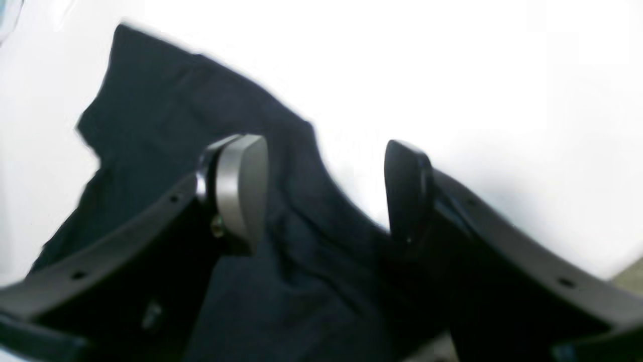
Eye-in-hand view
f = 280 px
**From where this photo was taken, how far away is point (222, 194) in m? Answer in a sentence.**
From the lens, point (222, 194) is about 0.080 m away.

